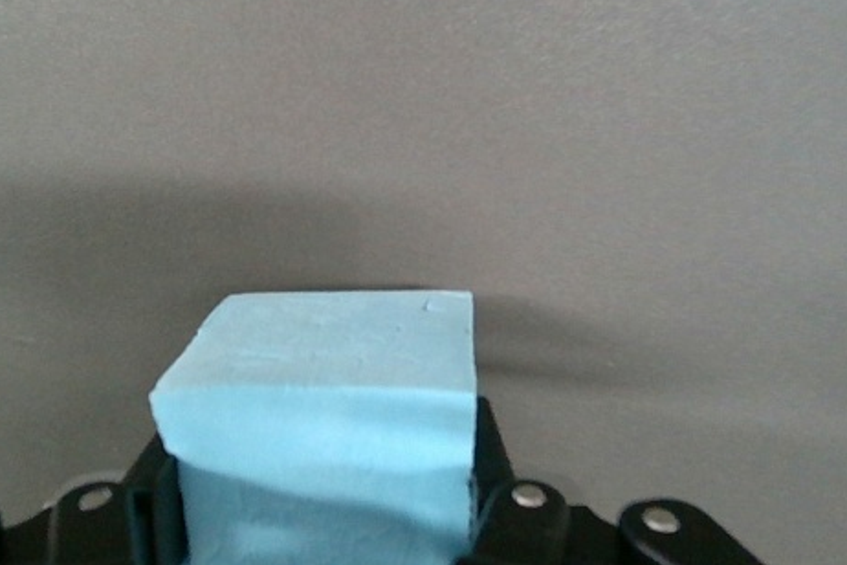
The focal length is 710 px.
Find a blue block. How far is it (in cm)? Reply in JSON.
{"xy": [316, 413], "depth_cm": 12.2}
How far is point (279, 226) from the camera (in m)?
0.203
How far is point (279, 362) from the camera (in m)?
0.133
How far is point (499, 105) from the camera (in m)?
0.195
